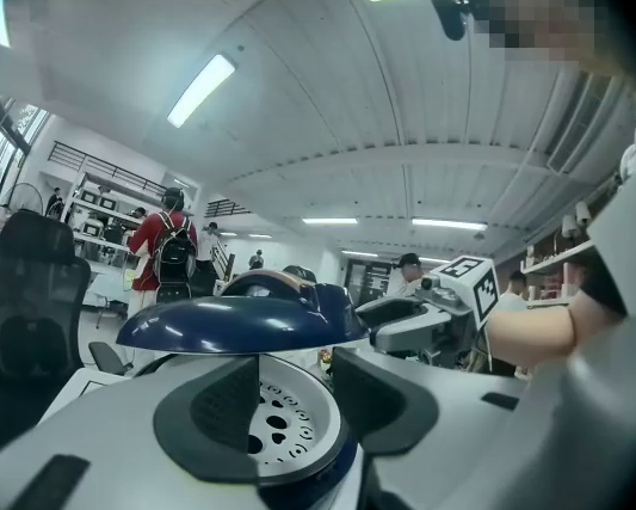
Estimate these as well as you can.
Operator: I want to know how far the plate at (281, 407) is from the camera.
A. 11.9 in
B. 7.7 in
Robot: B.
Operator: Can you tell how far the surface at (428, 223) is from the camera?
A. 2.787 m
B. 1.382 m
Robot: A.
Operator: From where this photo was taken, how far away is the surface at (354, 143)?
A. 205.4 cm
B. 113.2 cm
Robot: A.
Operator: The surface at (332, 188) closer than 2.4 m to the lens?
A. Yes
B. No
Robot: B.
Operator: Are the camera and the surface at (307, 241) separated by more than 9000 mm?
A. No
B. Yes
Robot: A.
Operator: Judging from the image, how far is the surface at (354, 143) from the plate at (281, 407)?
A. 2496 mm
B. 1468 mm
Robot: A.
